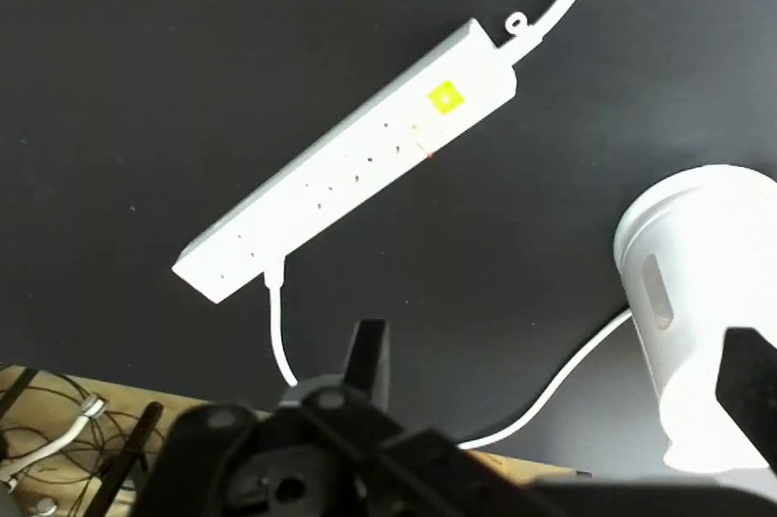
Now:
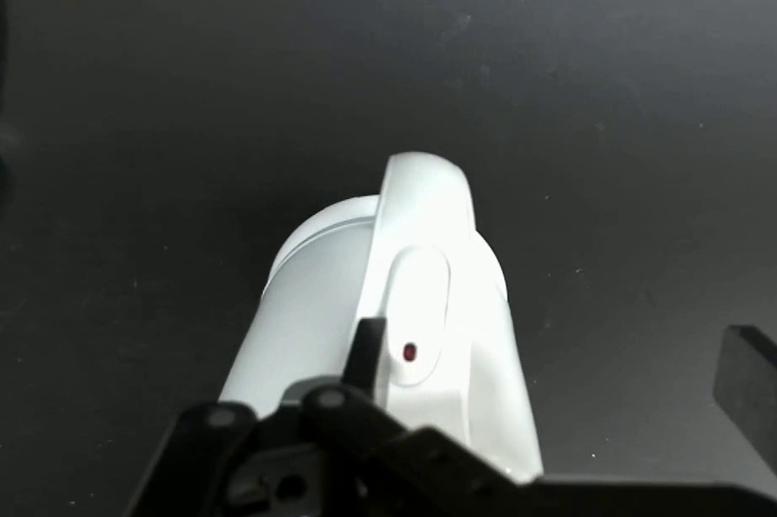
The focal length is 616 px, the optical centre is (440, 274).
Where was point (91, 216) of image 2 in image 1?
[547, 128]
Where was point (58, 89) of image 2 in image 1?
[583, 42]
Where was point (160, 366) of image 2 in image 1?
[527, 234]
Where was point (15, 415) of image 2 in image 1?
[409, 237]
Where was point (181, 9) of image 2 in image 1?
[698, 16]
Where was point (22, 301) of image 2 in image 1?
[464, 167]
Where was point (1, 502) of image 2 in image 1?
[361, 289]
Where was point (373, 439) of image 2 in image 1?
on the gripper
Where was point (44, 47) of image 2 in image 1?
[592, 13]
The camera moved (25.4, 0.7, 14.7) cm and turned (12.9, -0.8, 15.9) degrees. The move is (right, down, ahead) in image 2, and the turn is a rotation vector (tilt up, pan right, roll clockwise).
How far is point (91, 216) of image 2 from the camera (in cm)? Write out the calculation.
Same point in image 1: (547, 128)
Lens distortion: small
Without the rotation = (547, 128) rotated by (-12.9, 0.8, -15.9) degrees = (528, 243)
Parallax in x = 528 − 91 = 437 px
Pixels from centre = 528 − 440 = 88 px
Depth = (focal length × move right − pixels from centre × move ahead) ÷ parallax = (616 × 25.4 − 88 × 14.7) ÷ 437 = (15646.4 − 1293.6) ÷ 437 = 14352.8 ÷ 437 = 32.8 cm
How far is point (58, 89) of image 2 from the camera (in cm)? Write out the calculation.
Same point in image 1: (583, 42)
Lens distortion: small
Without the rotation = (583, 42) rotated by (-12.9, 0.8, -15.9) degrees = (536, 159)
Parallax in x = 536 − 58 = 478 px
Pixels from centre = 536 − 440 = 96 px
Depth = (focal length × move right − pixels from centre × move ahead) ÷ parallax = (616 × 25.4 − 96 × 14.7) ÷ 478 = (15646.4 − 1411.2) ÷ 478 = 14235.2 ÷ 478 = 29.8 cm
